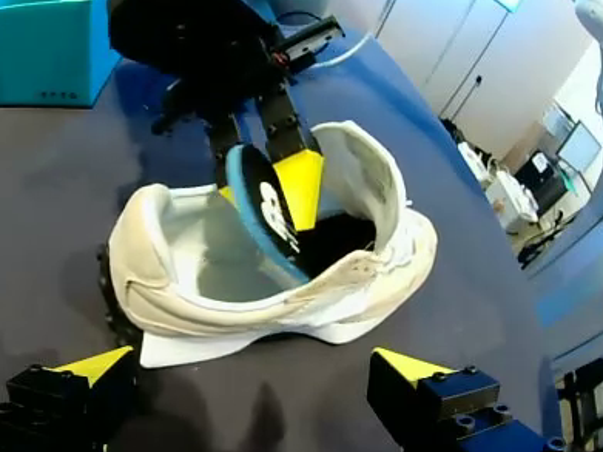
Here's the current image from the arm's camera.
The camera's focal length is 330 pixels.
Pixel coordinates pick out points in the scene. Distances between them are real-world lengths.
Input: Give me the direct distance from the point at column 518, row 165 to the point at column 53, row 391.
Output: 125.7 inches.
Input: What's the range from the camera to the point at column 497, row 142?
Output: 97.9 inches.
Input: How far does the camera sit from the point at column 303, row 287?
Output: 6.5 inches.
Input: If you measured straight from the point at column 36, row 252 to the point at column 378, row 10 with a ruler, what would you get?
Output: 88.1 inches.
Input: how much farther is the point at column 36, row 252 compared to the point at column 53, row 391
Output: 5.7 inches.
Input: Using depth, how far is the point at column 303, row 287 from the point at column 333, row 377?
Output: 4.7 inches.
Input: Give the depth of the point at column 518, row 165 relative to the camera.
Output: 96.0 inches.
